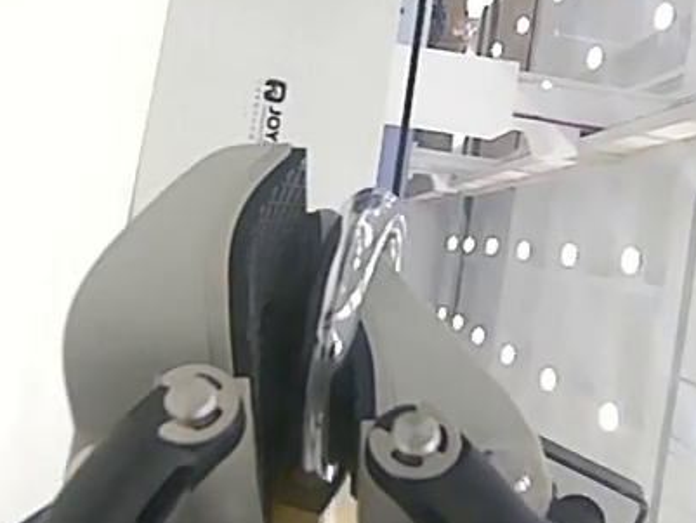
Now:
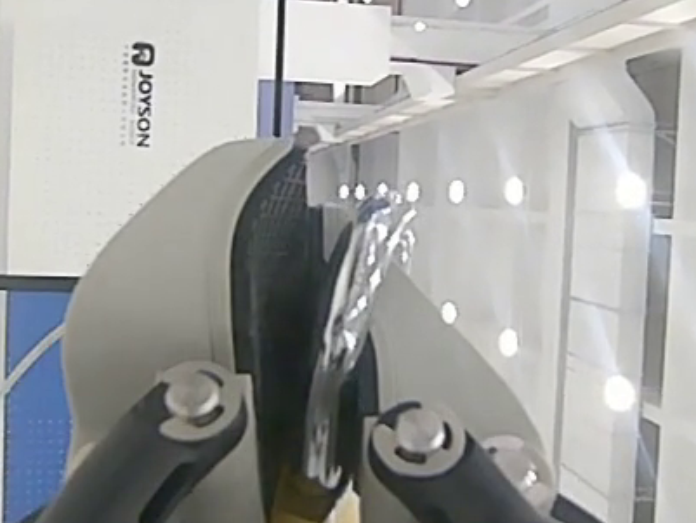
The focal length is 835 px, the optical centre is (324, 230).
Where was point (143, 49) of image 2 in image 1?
[275, 86]
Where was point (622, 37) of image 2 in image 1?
out of view
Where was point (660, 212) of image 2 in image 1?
out of view
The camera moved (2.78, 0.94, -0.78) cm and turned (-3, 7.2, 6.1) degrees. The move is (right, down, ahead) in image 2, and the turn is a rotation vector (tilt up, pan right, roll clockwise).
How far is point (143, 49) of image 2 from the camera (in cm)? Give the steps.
In image 1: (275, 86)
Lens distortion: small
With the camera's turn undone = (275, 86) rotated by (3, -7.2, -6.1) degrees = (150, 50)
Shift in x = 150 - 143 = 7 px, too small to triangulate
Estimated depth ~ 316.3 cm
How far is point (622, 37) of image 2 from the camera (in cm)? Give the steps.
In image 1: out of view, so can't triangulate
Estimated depth ~ 801.7 cm
